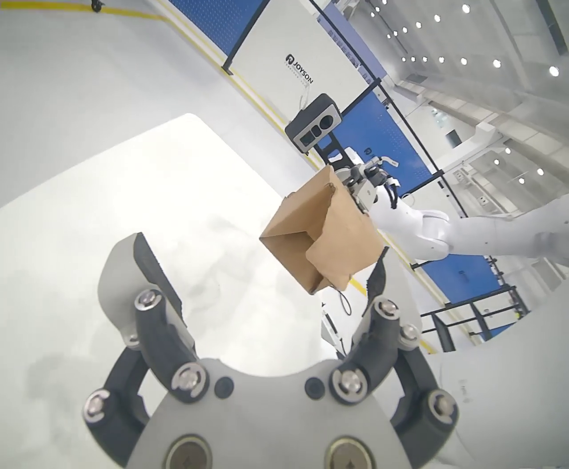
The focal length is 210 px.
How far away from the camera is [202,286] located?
367mm

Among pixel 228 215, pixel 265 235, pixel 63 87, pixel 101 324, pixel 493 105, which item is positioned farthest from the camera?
pixel 493 105

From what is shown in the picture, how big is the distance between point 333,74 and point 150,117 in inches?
83.97

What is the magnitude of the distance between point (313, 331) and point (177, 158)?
51.2cm

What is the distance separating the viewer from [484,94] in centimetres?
412.2

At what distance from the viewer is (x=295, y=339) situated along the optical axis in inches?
18.03

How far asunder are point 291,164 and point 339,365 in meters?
2.651

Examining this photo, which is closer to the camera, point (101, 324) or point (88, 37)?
point (101, 324)

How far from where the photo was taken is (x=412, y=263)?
141.28 inches

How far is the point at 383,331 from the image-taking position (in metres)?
0.072

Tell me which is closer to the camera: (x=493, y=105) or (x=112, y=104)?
(x=112, y=104)

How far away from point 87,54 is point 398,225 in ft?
6.553

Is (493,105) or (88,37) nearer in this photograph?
(88,37)

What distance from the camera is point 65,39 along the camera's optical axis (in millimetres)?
1138

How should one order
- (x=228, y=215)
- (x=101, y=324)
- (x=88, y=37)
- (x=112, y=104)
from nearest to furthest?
(x=101, y=324) < (x=228, y=215) < (x=112, y=104) < (x=88, y=37)

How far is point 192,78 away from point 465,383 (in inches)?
102.71

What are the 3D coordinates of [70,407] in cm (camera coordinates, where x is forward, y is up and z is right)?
(19.2, -17.2, -20.5)

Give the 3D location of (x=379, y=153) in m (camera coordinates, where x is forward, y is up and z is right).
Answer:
(2.834, 1.145, 1.465)

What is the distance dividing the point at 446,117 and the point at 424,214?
588.3 centimetres

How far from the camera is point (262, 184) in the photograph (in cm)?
66.4

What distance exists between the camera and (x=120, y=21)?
161.7 cm

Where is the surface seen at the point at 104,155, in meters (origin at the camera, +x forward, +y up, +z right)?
(0.350, 0.143, -0.287)

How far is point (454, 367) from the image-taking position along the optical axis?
383 mm
